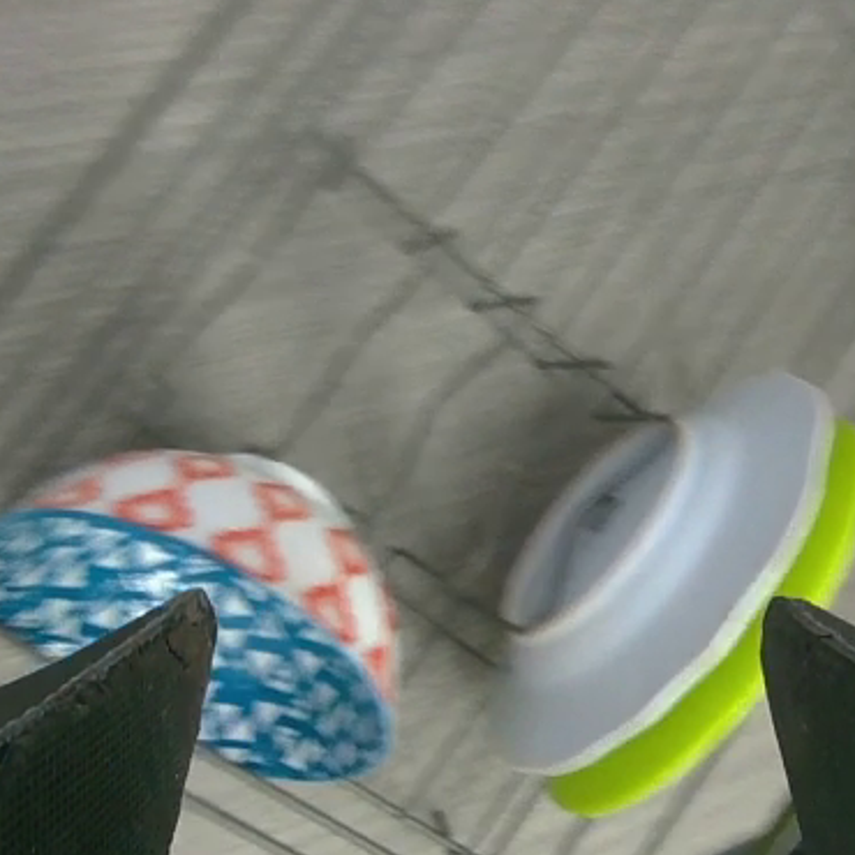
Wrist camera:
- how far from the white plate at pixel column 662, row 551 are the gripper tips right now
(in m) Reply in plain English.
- It measures 0.100m.
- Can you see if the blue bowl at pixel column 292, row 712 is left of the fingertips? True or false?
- True.
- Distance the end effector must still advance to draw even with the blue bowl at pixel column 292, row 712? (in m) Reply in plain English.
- Around 0.031m forward.
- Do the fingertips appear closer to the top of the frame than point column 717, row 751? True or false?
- True.
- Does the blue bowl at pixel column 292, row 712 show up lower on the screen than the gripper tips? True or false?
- True.
